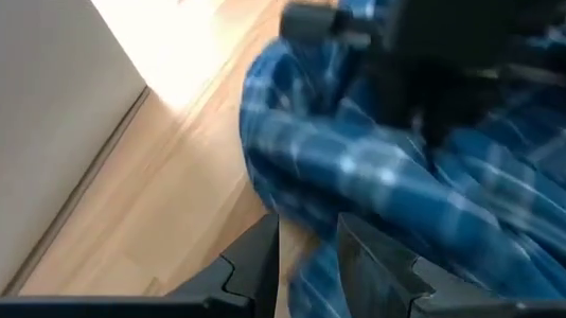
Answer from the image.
From the viewpoint of this photo, the point at 54,107 is 240 millimetres away.
From the viewpoint of this photo, the point at 403,305 is 61 millimetres away.
Judging by eye, the point at 516,204 is 197 millimetres from the camera.
The distance between the lens and the point at 102,287 is 258 millimetres.
Of the point at 540,70 and the point at 57,73, the lower depth value goes to the point at 540,70.
Relative to the camera, the point at 358,243 sits at a depth of 82 millimetres.
